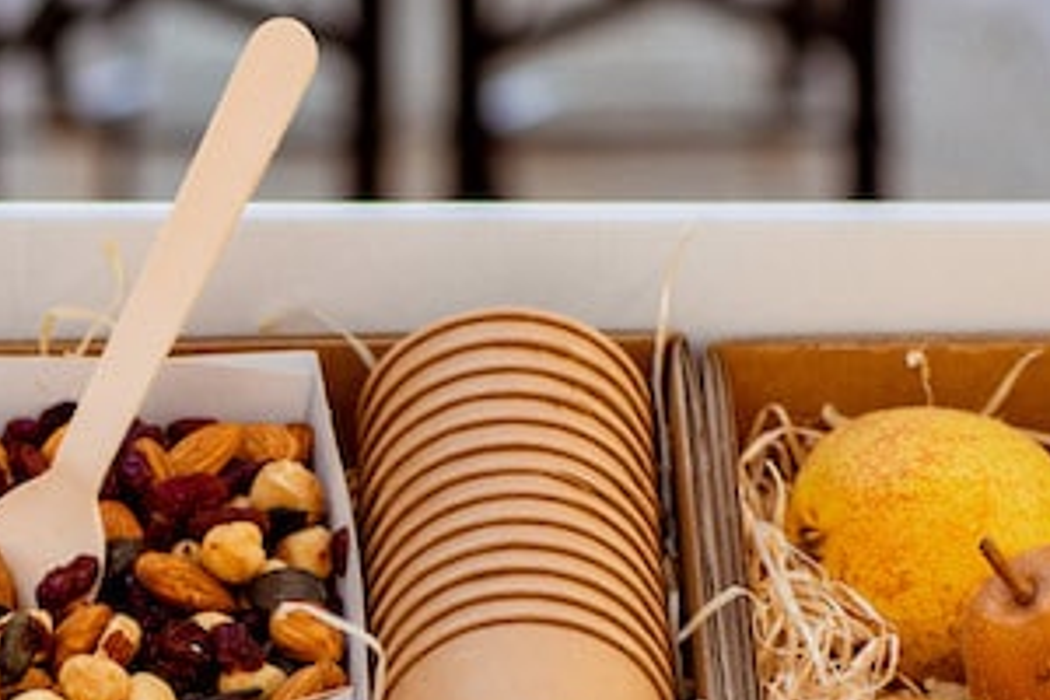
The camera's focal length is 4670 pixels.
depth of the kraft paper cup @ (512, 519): 105.7 cm
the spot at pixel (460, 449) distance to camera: 107.5 cm
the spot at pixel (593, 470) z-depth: 107.6 cm
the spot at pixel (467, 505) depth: 106.6 cm
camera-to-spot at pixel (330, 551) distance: 107.6 cm
